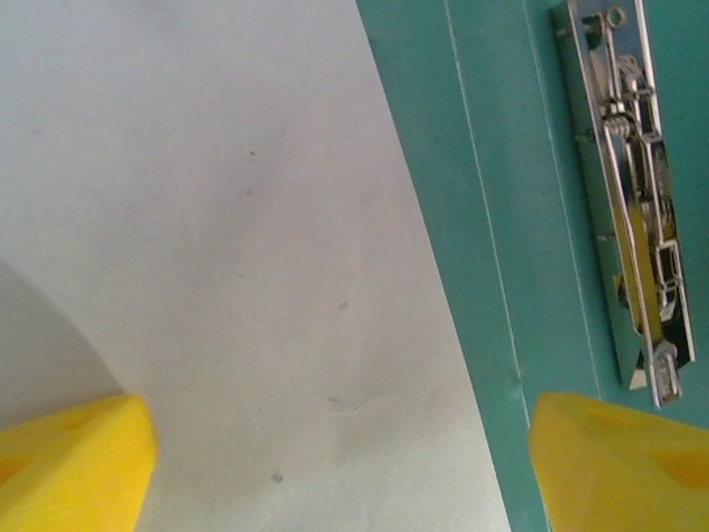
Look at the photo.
**What's the fingertip-to-target distance if the target is the small silver metal clip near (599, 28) in centimeters? Use a full sentence.**
The gap between the jaw tips and the small silver metal clip is about 10.7 centimetres.

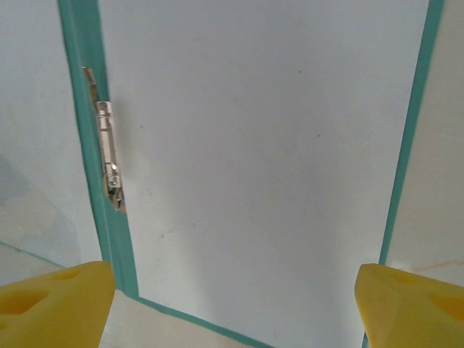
**What's the fingertip-to-target distance if the target is the metal clip in centimeters? Use a full sentence.**
The gap between the jaw tips and the metal clip is about 17.8 centimetres.

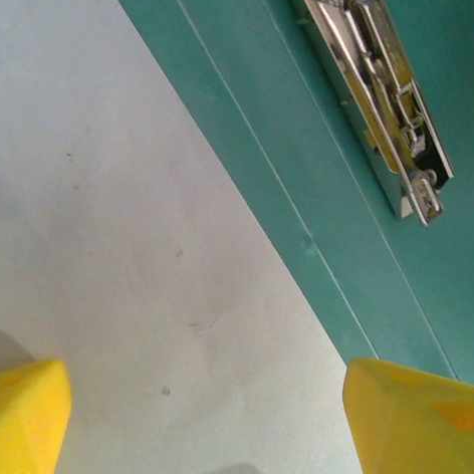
**What's the fingertip-to-target distance if the target is the small silver metal clip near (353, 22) in centimeters? Use a full sentence.**
The gap between the jaw tips and the small silver metal clip is about 10.1 centimetres.

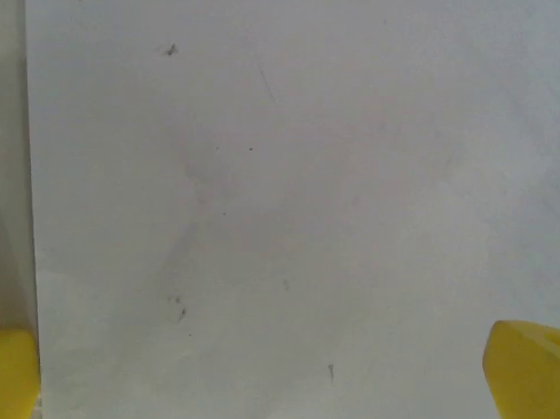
**What's the fingertip-to-target distance if the target is the sheet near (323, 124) in centimeters? Use a full sentence.**
The gap between the jaw tips and the sheet is about 5.2 centimetres.

